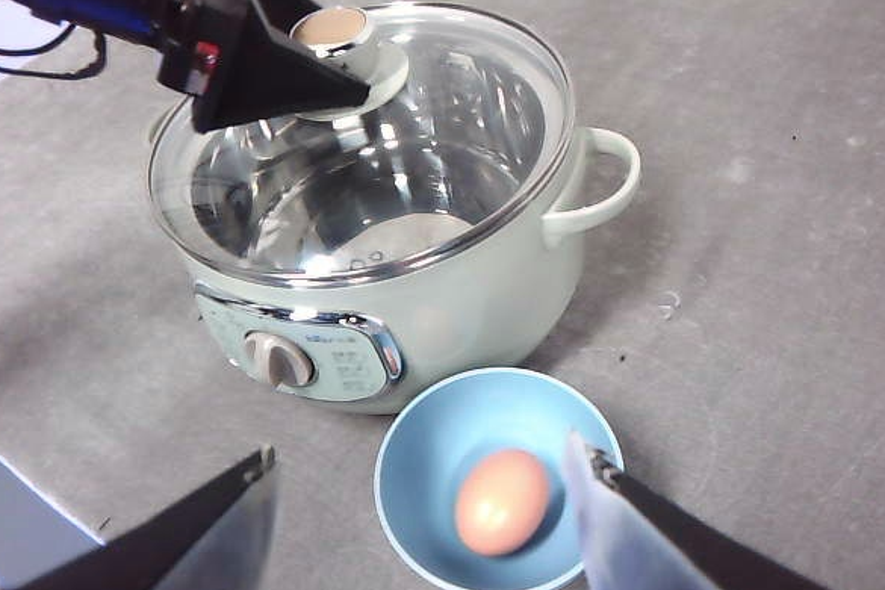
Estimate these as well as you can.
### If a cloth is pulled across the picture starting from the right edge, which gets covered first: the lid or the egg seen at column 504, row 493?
the egg

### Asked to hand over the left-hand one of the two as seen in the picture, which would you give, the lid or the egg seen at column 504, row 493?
the lid

